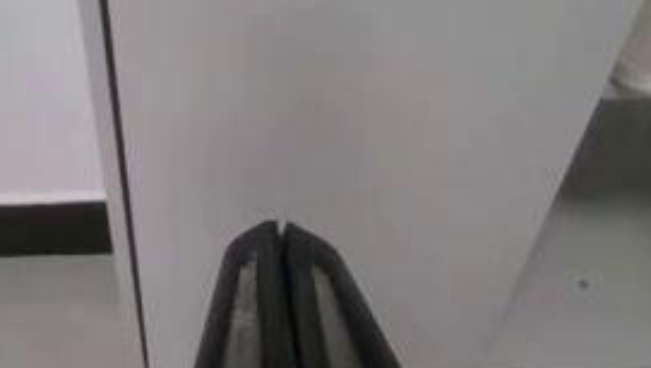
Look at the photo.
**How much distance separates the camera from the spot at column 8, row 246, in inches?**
Approx. 27.3 inches

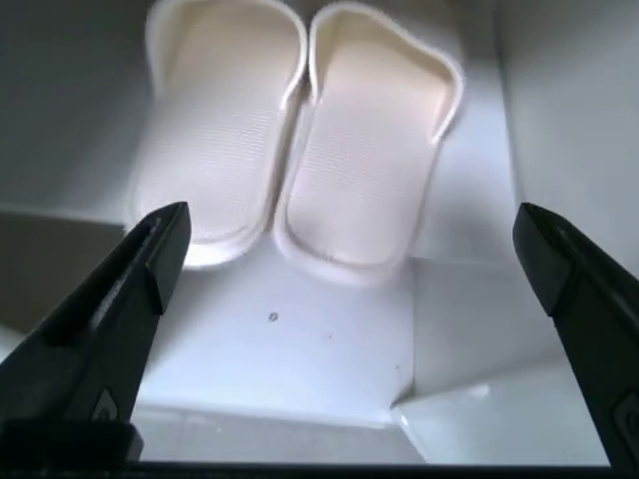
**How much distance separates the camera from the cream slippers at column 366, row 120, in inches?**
Approx. 8.1 inches

